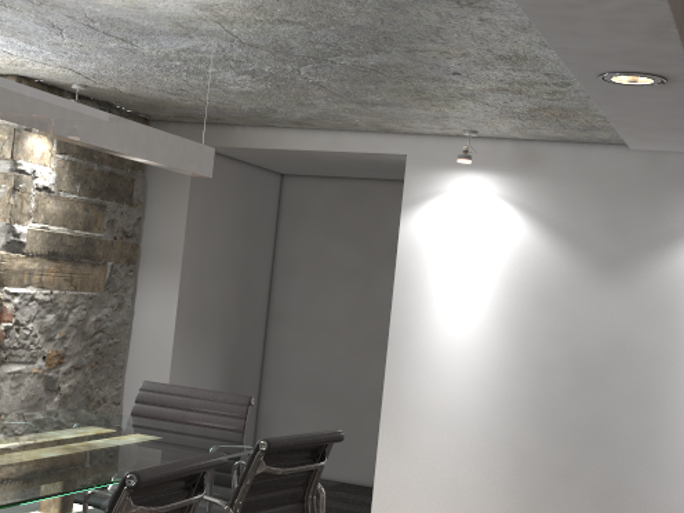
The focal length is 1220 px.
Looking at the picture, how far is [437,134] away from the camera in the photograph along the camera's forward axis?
661 cm

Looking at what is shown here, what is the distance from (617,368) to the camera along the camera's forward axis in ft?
20.5

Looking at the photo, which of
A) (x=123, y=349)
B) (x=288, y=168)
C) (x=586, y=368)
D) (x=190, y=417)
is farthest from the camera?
(x=288, y=168)

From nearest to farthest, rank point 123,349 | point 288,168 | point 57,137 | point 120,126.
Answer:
point 57,137
point 120,126
point 123,349
point 288,168

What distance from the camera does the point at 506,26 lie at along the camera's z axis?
3.91 meters

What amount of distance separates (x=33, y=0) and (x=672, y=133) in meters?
2.50

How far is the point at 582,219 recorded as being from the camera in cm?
634

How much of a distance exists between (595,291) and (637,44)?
3063mm

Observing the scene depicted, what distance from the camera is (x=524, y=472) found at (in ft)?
20.9

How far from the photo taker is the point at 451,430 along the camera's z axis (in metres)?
6.50

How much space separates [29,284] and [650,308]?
123 inches

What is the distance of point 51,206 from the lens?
6.26m

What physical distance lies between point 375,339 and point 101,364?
2.00 meters

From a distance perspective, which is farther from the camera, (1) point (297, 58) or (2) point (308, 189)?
(2) point (308, 189)

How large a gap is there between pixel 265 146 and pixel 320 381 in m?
1.95

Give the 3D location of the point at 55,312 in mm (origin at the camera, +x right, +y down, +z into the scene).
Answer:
(-1504, 293, 6373)

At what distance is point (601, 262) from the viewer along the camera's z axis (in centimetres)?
629

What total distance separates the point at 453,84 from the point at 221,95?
55.4 inches

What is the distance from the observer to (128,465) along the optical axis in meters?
3.44

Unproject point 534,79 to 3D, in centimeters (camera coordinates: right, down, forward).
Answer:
(74, -68, 475)

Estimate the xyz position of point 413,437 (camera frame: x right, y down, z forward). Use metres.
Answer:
(0.38, 0.97, 6.57)

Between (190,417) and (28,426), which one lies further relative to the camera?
(190,417)
